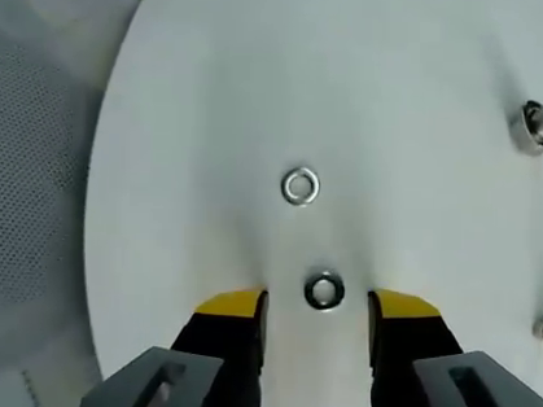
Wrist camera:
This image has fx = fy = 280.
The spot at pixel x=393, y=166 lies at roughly 0.13 m from the camera.
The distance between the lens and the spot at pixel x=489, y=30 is 0.13 m.
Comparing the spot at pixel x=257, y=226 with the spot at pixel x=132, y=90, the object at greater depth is the spot at pixel x=132, y=90.
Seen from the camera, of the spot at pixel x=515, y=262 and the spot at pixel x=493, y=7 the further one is the spot at pixel x=493, y=7.
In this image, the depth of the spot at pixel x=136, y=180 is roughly 0.15 m.
